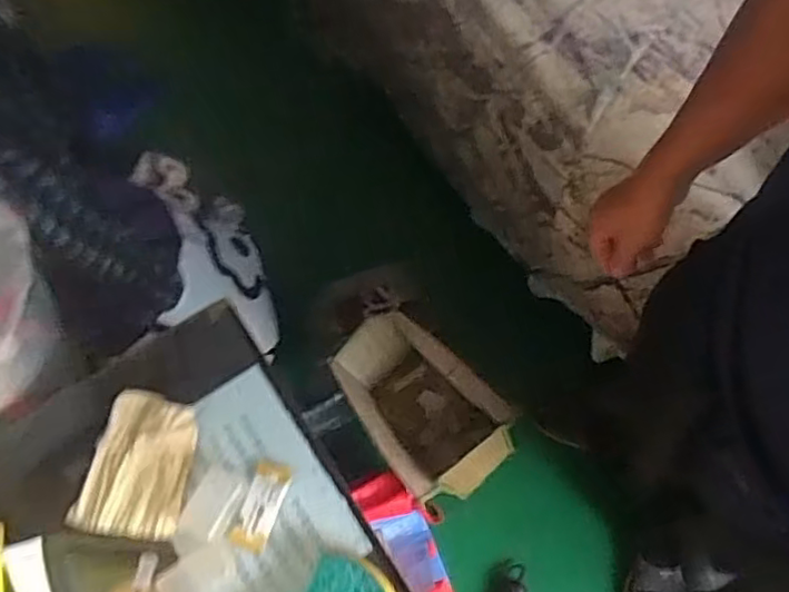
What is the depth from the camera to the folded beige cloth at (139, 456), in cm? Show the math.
Edges: (162, 395), (107, 537)
Physical size across the line of sight ~ 13.8 cm
Apparent size = sqrt((162 - 107)**2 + (537 - 395)**2) = 152 px
Focal length ~ 670 px
Depth = focal length * physical size / apparent size = 670 * 13.8 / 152 = 60.8 cm
